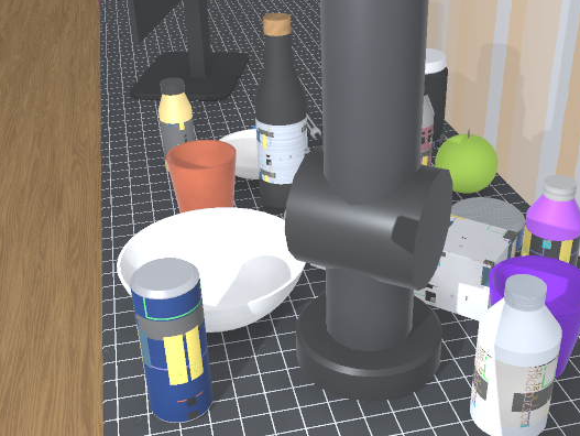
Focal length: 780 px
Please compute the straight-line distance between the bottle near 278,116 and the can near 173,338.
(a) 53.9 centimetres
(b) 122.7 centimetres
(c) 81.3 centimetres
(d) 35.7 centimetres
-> (d)
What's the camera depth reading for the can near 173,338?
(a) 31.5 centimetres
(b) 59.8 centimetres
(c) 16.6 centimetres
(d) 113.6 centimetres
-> (b)
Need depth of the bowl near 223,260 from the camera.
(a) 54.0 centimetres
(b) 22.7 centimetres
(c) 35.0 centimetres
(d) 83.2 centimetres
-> (d)
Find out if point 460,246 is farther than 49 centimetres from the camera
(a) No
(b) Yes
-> (b)
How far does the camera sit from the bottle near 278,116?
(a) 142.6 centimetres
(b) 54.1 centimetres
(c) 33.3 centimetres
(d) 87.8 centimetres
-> (d)
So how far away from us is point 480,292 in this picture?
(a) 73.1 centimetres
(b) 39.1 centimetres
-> (a)
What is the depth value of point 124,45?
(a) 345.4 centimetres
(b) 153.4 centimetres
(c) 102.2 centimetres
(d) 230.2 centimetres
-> (b)
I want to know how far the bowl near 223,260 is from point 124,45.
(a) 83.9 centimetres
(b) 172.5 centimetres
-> (a)
